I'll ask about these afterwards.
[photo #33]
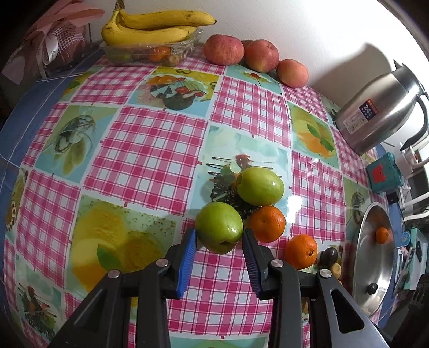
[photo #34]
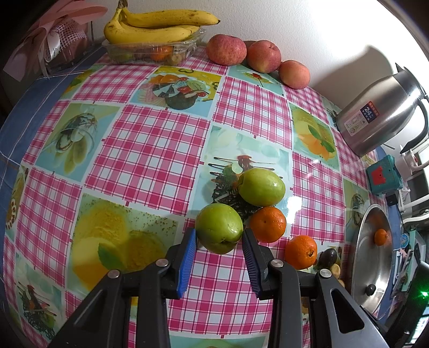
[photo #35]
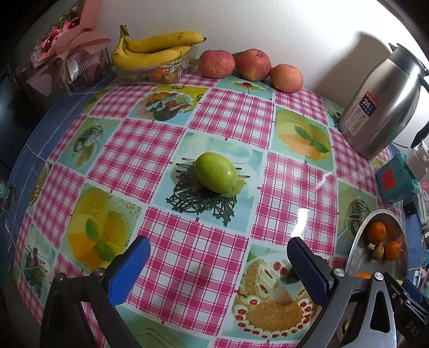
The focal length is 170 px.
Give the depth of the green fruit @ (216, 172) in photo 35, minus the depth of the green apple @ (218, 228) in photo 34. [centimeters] 5.5 cm
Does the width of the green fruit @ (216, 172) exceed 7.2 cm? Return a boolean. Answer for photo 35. False
